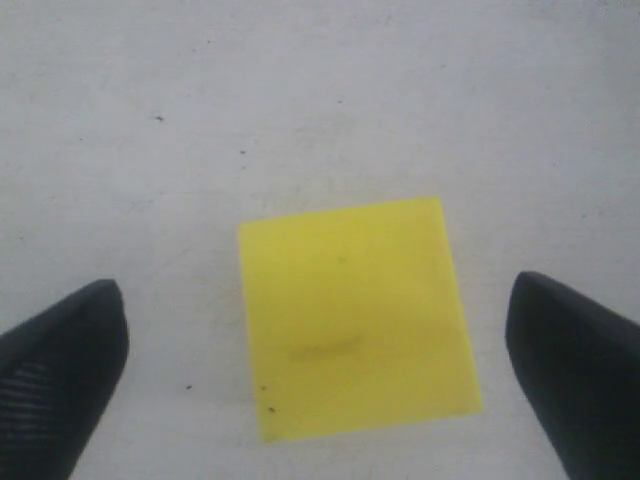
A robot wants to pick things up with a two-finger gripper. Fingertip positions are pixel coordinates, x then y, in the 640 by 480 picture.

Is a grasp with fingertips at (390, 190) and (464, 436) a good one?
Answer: Yes

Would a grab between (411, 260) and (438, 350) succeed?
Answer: No

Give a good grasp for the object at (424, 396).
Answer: [[227, 334], [470, 301]]

